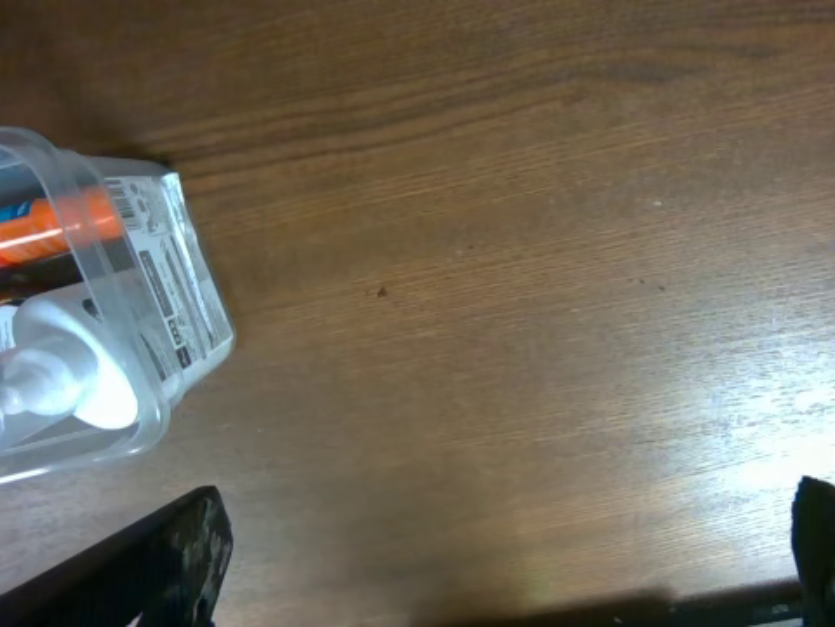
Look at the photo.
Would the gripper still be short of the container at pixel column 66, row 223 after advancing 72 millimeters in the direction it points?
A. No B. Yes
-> B
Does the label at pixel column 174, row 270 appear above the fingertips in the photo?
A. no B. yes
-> B
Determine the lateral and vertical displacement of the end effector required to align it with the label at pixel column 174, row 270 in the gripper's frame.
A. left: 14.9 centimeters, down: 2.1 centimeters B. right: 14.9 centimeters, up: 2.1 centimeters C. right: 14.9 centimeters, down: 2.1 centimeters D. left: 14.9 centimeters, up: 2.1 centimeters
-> A
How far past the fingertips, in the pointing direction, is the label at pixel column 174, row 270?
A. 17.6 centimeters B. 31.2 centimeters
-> A
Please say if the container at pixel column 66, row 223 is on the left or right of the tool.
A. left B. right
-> A
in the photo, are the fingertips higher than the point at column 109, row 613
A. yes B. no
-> A
